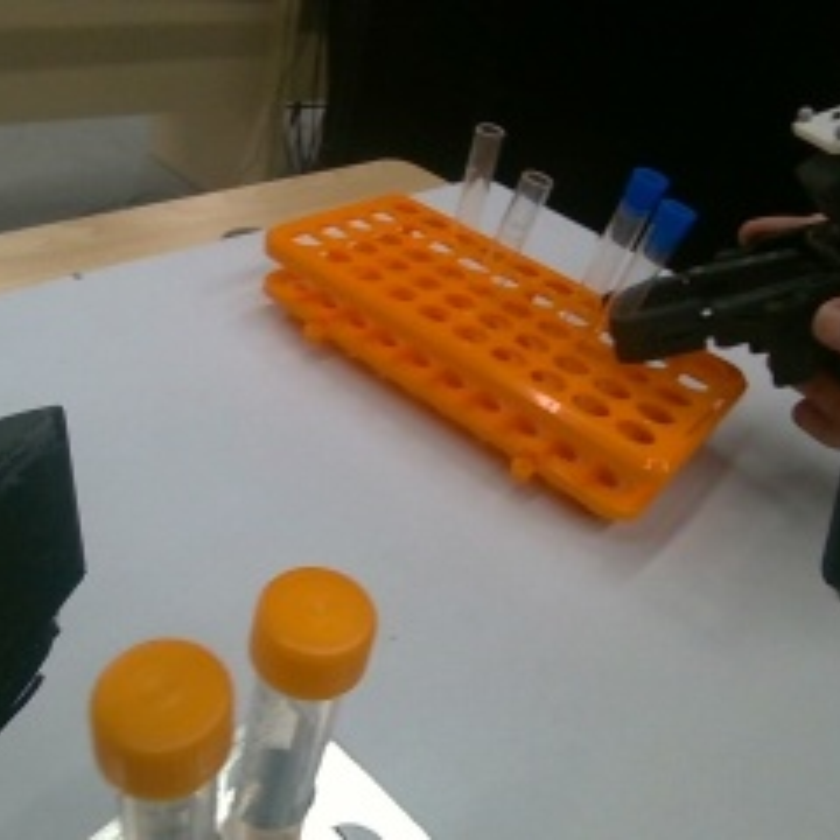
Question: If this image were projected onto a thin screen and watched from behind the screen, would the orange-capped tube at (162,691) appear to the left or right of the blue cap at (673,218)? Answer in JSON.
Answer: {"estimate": "right"}

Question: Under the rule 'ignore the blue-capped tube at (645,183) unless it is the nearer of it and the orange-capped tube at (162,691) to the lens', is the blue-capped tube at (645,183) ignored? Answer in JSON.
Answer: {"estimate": "yes"}

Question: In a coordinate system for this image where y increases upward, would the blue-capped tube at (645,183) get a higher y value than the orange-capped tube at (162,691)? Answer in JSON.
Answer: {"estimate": "yes"}

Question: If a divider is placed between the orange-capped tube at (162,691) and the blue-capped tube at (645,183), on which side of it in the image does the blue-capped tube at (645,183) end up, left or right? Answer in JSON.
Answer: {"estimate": "right"}

